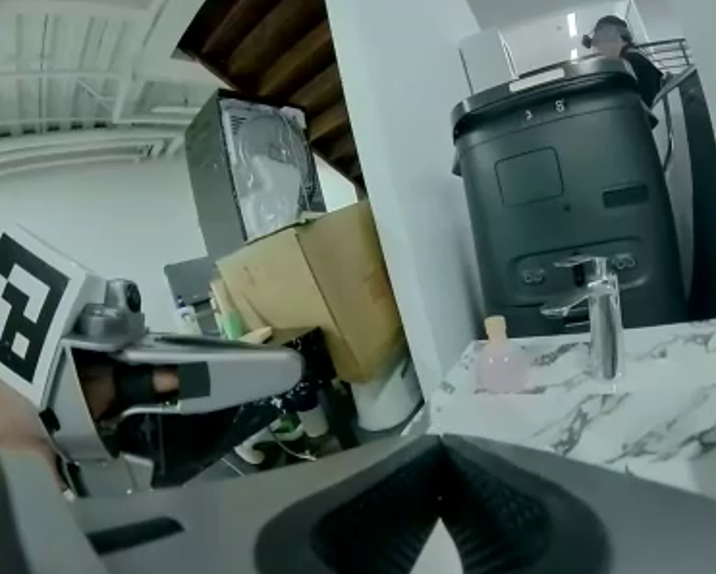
Which one is less deep in the scene, the point at 307,331 or the bottle @ 498,364?
The bottle @ 498,364
I want to know how far the point at 244,379 is from the camera.
15.7 centimetres
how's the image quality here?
it's a bit soft and low-res, with wide-angle distortion and a slight greenish tint.
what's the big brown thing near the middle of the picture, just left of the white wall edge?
a cardboard box
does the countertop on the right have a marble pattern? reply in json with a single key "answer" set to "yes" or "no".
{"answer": "yes"}
Tell me if the point at 273,273 is farther away than the point at 193,178. Answer yes or no.
No
